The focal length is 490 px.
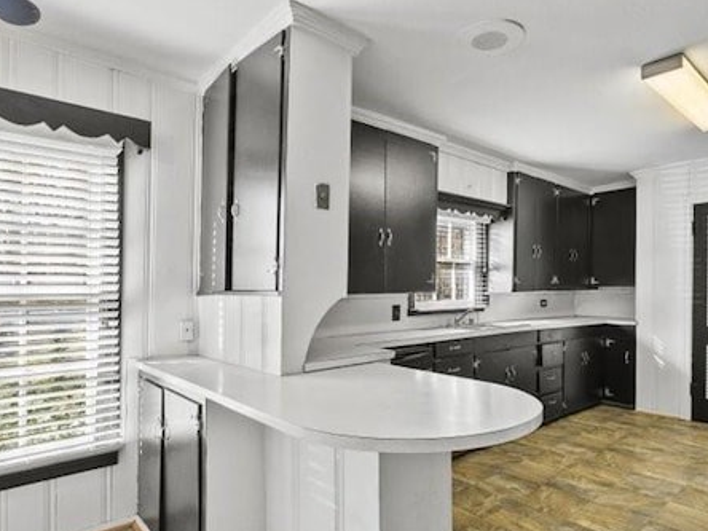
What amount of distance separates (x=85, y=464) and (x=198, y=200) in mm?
1484

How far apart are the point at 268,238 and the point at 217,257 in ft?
1.88

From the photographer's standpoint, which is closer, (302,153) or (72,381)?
(302,153)

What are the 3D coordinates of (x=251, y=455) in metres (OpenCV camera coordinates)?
(-0.42, 0.79, 2.01)

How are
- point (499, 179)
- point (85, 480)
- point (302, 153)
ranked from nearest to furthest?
1. point (302, 153)
2. point (85, 480)
3. point (499, 179)

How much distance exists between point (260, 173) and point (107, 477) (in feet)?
5.77

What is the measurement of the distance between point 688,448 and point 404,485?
3.22 m

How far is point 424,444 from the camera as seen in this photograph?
119 cm

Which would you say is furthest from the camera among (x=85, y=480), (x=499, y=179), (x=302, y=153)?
(x=499, y=179)

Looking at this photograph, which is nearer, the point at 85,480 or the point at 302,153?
the point at 302,153

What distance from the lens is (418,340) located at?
10.7 feet

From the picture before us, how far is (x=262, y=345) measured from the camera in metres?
2.18

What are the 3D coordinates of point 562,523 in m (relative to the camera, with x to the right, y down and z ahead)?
(1.12, 1.38, 2.46)

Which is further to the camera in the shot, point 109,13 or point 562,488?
point 562,488

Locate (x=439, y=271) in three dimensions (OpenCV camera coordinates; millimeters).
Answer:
(760, 60, 4217)

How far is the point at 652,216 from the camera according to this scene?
4.60 m

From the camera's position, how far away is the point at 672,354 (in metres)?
4.40

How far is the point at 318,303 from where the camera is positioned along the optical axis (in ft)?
6.96

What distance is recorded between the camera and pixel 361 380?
196 centimetres

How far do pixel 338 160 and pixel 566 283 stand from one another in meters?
3.64

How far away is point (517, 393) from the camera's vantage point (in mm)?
1611

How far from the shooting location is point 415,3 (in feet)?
6.73

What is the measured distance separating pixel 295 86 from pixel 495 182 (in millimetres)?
2693
